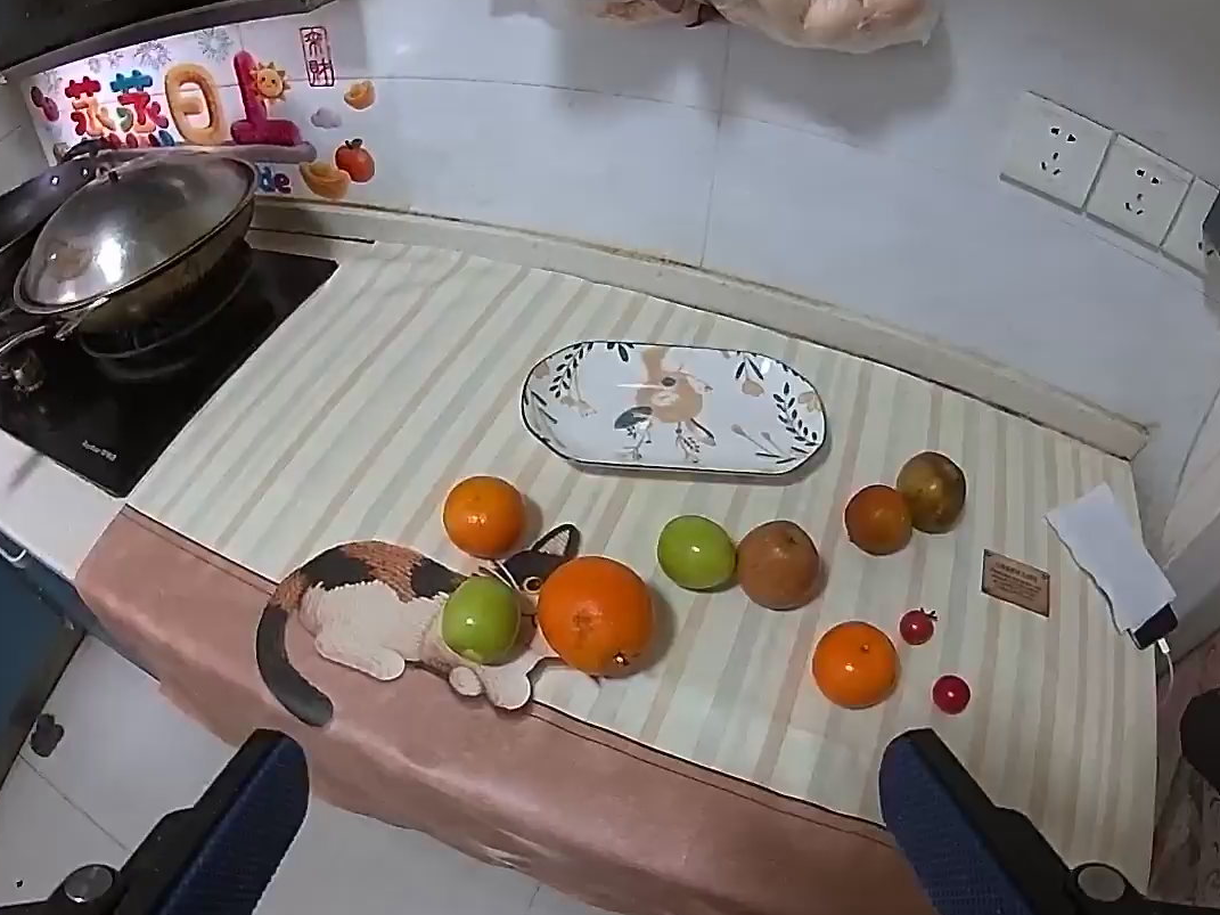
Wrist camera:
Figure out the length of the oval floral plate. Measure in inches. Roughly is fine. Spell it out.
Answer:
Eleven inches.
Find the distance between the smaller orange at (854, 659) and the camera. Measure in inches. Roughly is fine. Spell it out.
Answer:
Eighteen inches.
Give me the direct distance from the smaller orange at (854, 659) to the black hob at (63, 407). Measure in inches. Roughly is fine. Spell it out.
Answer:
Thirty-four inches.
